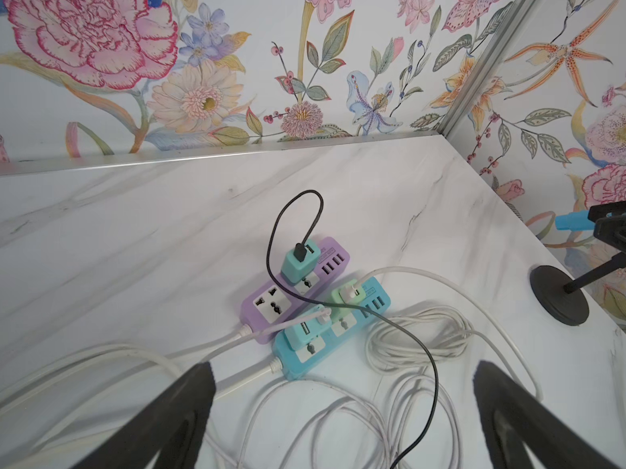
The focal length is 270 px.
How far ahead of the fingertips, along the gripper's axis, is the teal power strip located at 299,360?
A: 13.8 cm
B: 6.9 cm
Answer: A: 13.8 cm
What lateral correction lines the TCP up with the purple power strip located at 270,307?
A: 8.8 cm to the left
B: 8.8 cm to the right
Answer: A: 8.8 cm to the left
Sideways adjustment for the teal power strip located at 299,360?
A: 5.0 cm to the left
B: 5.0 cm to the right
Answer: A: 5.0 cm to the left
How far in front of the tool tip does the purple power strip located at 270,307 sit along the gripper's pointing direction, ignoring sideways offset?
A: 168.2 cm
B: 38.0 cm
C: 79.9 cm
D: 18.0 cm
Answer: D: 18.0 cm
